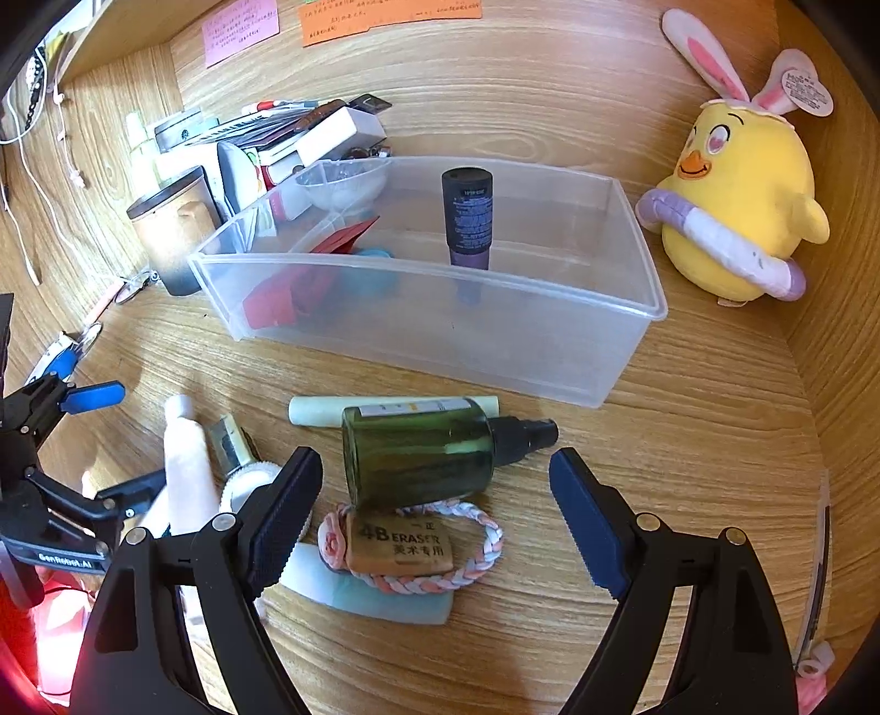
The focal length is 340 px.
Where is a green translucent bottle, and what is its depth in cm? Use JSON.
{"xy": [411, 452], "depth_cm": 11.5}
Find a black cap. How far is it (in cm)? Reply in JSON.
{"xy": [517, 438], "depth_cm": 13.9}
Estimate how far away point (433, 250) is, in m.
0.274
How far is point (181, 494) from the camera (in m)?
0.120
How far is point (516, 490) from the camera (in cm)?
14.3
